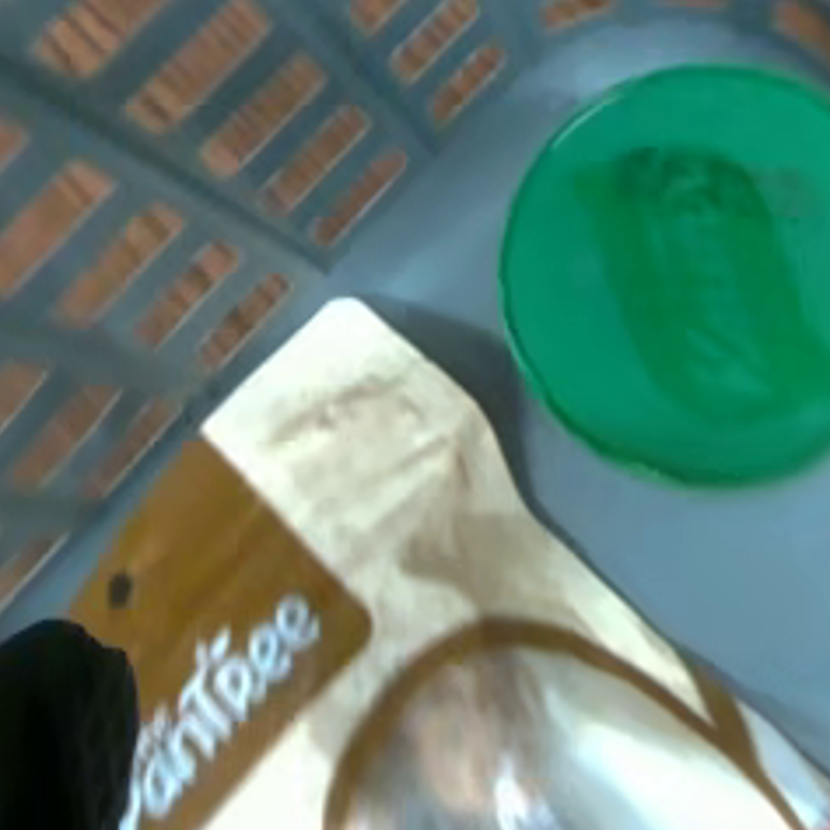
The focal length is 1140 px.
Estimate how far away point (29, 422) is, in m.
0.21
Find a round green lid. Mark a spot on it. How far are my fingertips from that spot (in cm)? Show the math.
Where the fingertips would meet: pixel (566, 693), depth ≈ 9.5 cm
Round green lid: pixel (709, 271), depth ≈ 17.6 cm
Forward = object depth - fingertip depth = 17.6 - 9.5 = 8.1 cm
Right of the fingertips ≈ 2.1 cm
Down from the fingertips ≈ -3.7 cm
Total distance = sqrt(forward^2 + right^2 + down^2) = sqrt(8.1^2 + 2.1^2 + (-3.7)^2) = 9.1 cm
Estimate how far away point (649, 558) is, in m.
0.25
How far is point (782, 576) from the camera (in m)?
0.24
